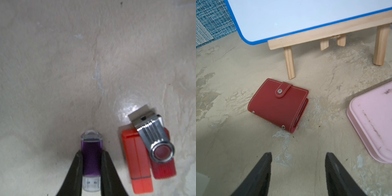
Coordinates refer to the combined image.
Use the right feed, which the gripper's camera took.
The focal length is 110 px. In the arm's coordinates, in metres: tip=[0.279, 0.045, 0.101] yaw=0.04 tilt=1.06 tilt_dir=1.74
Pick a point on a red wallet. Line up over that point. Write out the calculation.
Red wallet: at (279, 105)
Spot straight below the gripper: (311, 166)
Offset right in the picture ≈ -0.053 m
Offset up in the picture ≈ 0.093 m
Picture right, in the arm's axes = (cos(yaw), sin(yaw)) = (cos(0.04), sin(0.04)) = (0.999, 0.040)
Picture up, in the arm's axes = (-sin(yaw), cos(yaw)) = (-0.040, 0.999)
Move = offset right × picture right + offset up × picture up = -0.053 × (0.999, 0.040) + 0.093 × (-0.040, 0.999) = (-0.057, 0.091) m
Target = tip + move = (0.279, 0.045) + (-0.057, 0.091) = (0.222, 0.136) m
Length of the move = √((-0.057)² + 0.091²) = 0.107 m
Already lined up (within 0.02 m)? 0.107 ≥ 0.02, so no
